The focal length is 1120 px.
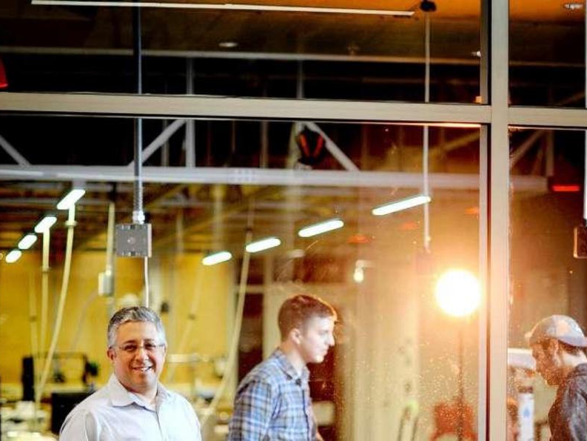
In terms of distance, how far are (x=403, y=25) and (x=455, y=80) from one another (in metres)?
2.83

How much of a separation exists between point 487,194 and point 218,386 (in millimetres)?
8941

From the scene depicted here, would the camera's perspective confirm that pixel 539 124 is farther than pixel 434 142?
No

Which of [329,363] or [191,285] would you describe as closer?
[329,363]

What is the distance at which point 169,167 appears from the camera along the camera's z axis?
9.92 metres

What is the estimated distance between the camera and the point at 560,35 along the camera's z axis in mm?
7459

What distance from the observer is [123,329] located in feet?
11.9

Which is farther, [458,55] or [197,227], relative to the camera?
[197,227]

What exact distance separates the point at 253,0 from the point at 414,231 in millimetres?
5197

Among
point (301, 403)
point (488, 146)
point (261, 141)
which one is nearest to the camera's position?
point (488, 146)

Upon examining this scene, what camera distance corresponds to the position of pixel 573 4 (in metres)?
5.05

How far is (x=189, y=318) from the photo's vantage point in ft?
41.7

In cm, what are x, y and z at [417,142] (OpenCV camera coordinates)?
(131, -82, 1176)

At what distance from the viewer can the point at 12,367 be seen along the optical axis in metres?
11.5

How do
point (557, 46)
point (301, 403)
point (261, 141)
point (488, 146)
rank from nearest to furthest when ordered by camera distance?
point (488, 146)
point (301, 403)
point (557, 46)
point (261, 141)

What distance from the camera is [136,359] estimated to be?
11.7 feet

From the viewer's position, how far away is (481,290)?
370 cm

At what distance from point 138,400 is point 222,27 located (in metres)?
5.20

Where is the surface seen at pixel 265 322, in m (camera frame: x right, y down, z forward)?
(-0.32, 1.15, 12.64)

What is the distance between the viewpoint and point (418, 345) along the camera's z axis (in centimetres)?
1140

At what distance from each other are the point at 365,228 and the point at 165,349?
28.5 feet

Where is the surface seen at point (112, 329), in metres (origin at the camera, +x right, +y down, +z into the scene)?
(-0.60, 0.36, 3.67)

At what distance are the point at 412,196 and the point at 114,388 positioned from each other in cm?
758
